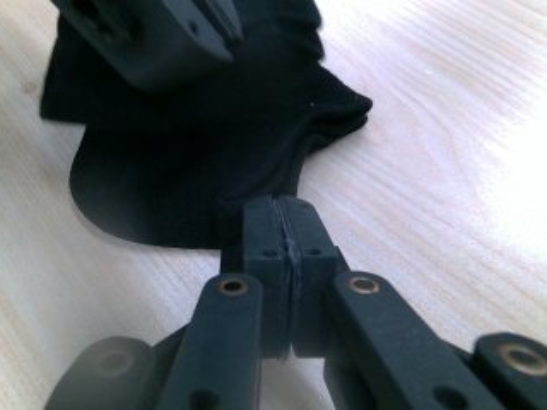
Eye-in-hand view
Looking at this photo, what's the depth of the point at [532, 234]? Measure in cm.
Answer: Estimated at 12.6 cm.
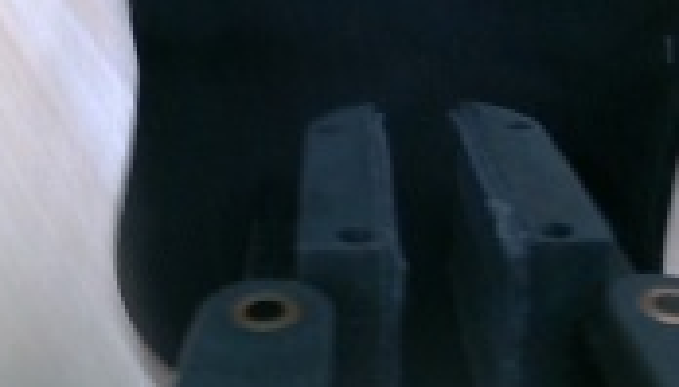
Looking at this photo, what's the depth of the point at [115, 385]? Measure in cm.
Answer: Estimated at 11.5 cm.
